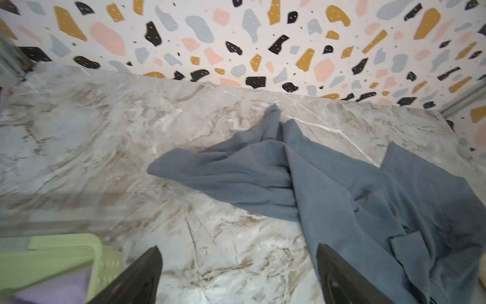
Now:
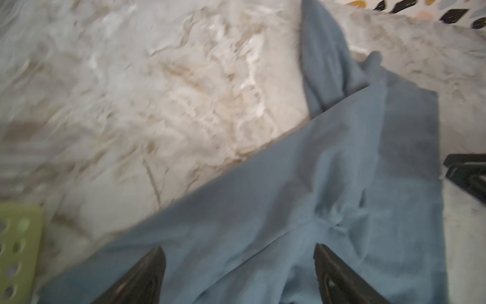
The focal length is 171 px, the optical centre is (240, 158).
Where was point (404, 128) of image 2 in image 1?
[373, 190]
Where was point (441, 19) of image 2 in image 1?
[397, 103]
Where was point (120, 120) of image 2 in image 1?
[170, 189]
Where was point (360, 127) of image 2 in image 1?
[335, 194]
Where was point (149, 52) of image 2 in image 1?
[190, 140]
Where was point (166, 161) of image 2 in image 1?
[200, 218]
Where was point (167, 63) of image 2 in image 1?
[201, 147]
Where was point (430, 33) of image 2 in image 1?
[390, 115]
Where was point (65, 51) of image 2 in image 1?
[138, 142]
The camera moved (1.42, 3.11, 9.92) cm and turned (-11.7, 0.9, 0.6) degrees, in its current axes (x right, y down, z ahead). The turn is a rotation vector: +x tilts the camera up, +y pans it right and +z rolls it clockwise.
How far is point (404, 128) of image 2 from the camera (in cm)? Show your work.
In image 1: (373, 190)
Lens distortion: small
Corrected for the turn = (373, 190) rotated by (11.7, -0.9, -0.6) degrees = (367, 153)
Shift in x = 367 − 404 = -37 px
Pixels from centre = 367 − 240 = 127 px
Depth = (focal length × move right − pixels from centre × move ahead) ÷ shift = (171 × 1.42 − 127 × 9.92) ÷ (-37) = (242.82 − 1259.84) ÷ (-37) = -1017.02 ÷ (-37) = 27.5 cm
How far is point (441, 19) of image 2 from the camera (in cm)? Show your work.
In image 1: (397, 103)
Lens distortion: small, but non-square pixels can throw off triangulation
Depth by eye ≈ 41.1 cm
